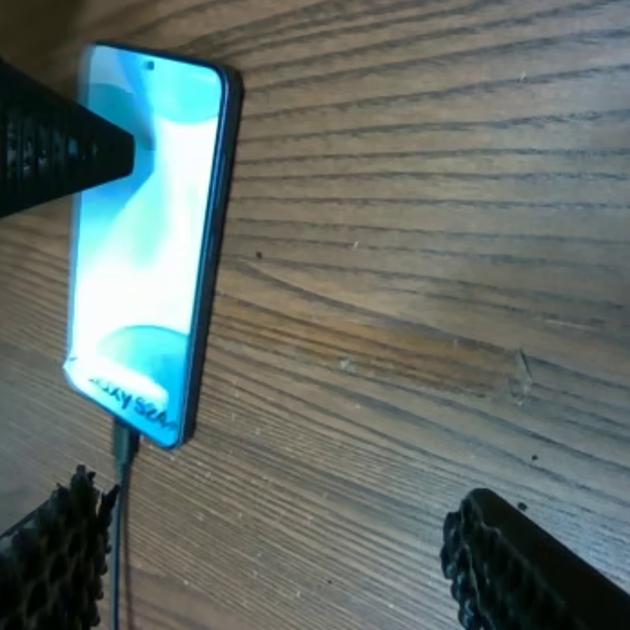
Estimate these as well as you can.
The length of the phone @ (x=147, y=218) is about 0.155 m.
